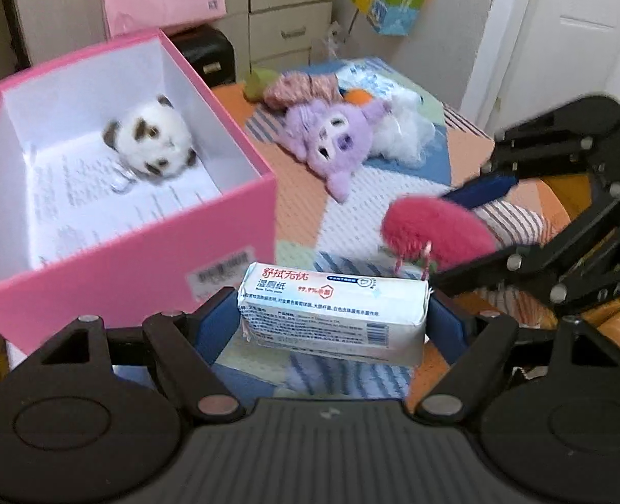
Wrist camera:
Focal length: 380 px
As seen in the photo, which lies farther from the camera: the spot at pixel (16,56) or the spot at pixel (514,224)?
the spot at pixel (16,56)

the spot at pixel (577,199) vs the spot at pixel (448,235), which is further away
the spot at pixel (577,199)

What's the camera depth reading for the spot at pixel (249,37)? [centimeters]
112.8 centimeters

